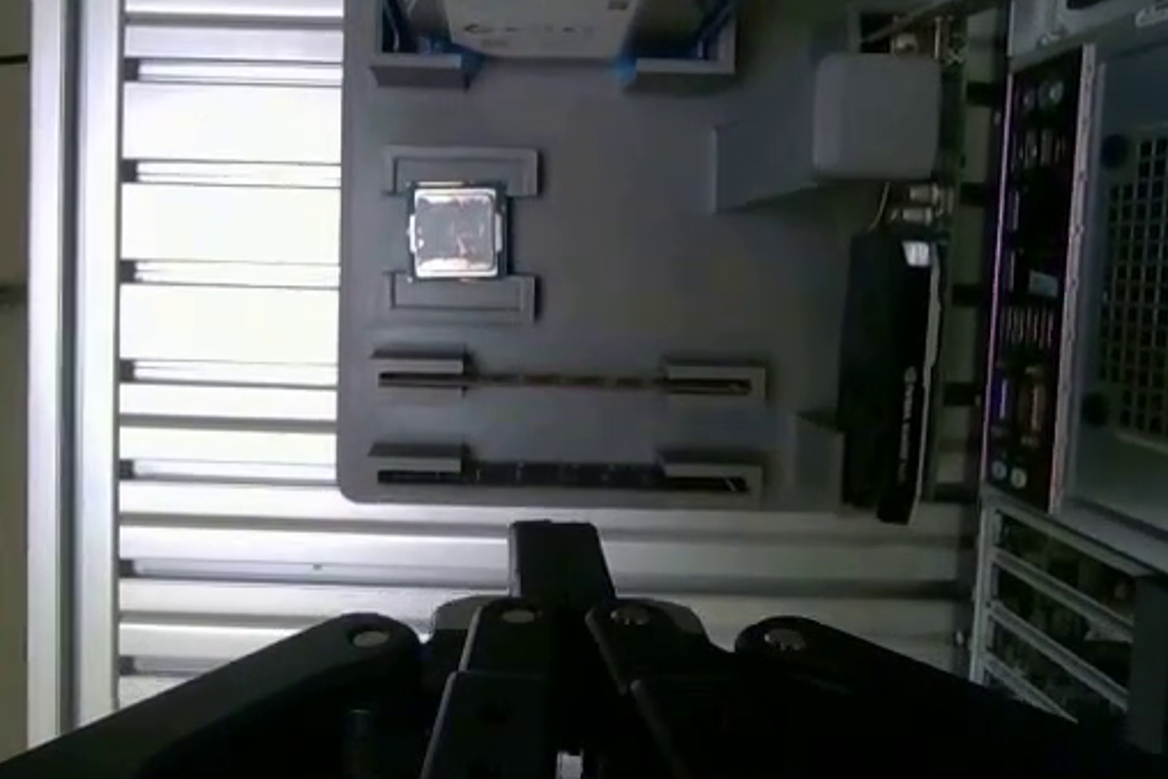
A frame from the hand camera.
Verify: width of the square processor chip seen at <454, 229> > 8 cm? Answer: nope
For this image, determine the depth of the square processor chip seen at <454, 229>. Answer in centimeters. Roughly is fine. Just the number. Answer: 34
